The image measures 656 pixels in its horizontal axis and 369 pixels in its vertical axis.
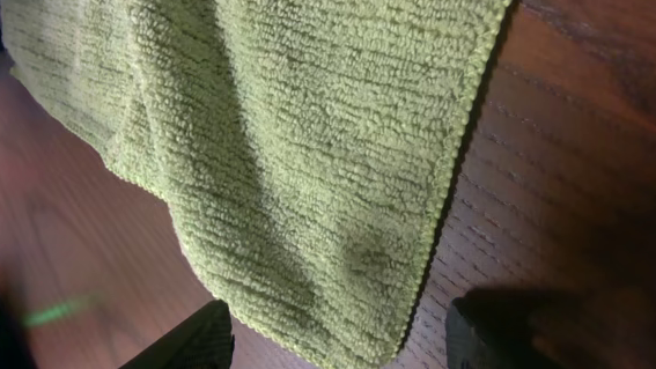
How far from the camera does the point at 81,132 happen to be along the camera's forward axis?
18.8 cm

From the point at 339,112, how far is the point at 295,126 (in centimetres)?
1.4

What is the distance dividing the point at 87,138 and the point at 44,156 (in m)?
0.085

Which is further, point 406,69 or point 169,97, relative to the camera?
point 169,97

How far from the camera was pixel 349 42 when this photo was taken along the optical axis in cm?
10.1

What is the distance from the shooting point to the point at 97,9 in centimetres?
16.6

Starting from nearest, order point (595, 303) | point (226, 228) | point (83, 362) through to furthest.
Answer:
point (595, 303) < point (226, 228) < point (83, 362)

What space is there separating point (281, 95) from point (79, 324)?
0.242 metres

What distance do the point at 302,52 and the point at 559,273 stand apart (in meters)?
0.086

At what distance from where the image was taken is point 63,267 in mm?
254

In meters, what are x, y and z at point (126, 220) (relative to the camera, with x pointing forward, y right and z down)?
(0.191, -0.102, 0.018)

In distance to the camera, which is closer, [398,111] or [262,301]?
[398,111]

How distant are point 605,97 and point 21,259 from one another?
39.2 cm

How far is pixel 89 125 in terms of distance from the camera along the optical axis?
18.4 centimetres

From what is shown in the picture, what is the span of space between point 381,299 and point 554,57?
71mm

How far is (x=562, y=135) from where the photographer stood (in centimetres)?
7.6

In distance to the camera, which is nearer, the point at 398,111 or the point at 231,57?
the point at 398,111

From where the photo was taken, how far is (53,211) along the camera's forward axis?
248 mm

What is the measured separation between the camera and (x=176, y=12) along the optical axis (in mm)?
125

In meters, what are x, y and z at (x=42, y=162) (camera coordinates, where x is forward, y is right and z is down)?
(0.246, -0.186, -0.014)

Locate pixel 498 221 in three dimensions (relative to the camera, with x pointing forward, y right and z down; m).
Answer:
(0.086, 0.039, 0.009)

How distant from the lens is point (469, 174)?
8.9cm

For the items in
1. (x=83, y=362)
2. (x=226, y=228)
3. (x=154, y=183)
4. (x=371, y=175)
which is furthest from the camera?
(x=83, y=362)
